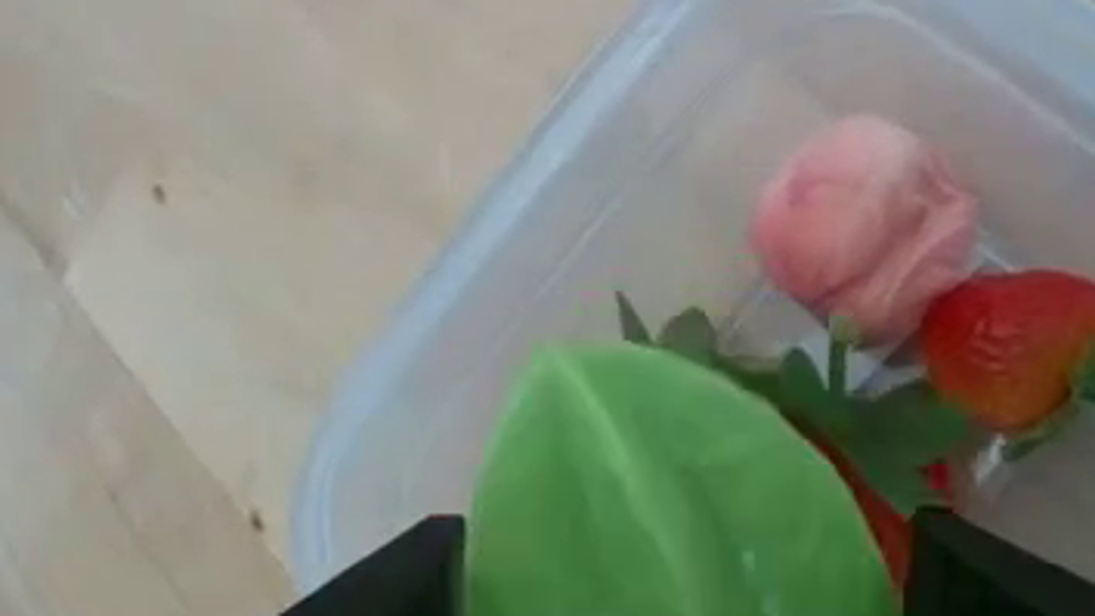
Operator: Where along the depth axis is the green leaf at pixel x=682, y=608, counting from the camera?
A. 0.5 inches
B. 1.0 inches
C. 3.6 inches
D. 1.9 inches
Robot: C.
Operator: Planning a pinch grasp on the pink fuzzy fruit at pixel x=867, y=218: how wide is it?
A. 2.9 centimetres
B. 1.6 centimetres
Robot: A.
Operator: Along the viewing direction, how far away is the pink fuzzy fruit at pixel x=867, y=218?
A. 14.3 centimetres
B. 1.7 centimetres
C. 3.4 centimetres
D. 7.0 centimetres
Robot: A.
